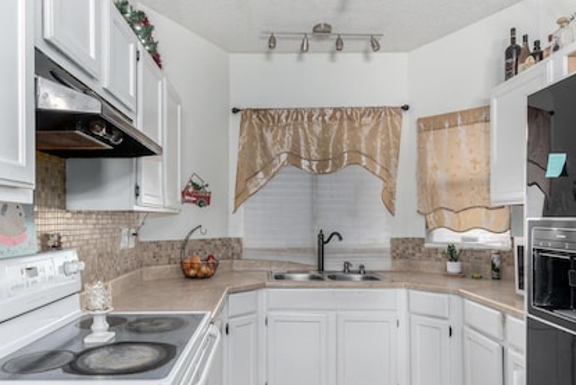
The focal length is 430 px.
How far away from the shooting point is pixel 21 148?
88cm

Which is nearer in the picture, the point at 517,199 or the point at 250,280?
the point at 517,199

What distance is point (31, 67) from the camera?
93 centimetres

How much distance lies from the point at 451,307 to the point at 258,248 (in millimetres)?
1500

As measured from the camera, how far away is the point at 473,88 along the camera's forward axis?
10.6ft

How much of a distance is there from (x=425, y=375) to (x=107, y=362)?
226 cm

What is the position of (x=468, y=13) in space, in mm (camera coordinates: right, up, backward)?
(1203, 1201, -3128)

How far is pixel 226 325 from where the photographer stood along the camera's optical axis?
2.51 metres

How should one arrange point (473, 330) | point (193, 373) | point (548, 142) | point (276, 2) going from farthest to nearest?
point (276, 2), point (473, 330), point (548, 142), point (193, 373)

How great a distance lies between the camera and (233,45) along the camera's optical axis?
3.46 metres

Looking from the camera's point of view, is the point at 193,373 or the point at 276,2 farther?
the point at 276,2

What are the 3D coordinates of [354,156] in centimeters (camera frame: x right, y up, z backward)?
(52, 28, -354)

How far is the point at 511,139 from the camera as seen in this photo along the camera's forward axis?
253 cm

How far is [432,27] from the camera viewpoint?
3.30 m

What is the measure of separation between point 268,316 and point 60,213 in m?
1.56

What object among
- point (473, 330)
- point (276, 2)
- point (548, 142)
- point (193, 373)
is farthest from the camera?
point (276, 2)

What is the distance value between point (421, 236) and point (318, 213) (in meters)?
0.82

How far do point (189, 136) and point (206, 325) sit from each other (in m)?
1.88

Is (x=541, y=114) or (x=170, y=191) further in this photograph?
(x=170, y=191)

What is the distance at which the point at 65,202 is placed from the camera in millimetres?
1797

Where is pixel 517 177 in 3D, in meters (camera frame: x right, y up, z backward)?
(1.24, 0.07, -2.48)

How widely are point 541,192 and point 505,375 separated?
3.60 feet

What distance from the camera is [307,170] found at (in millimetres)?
3520
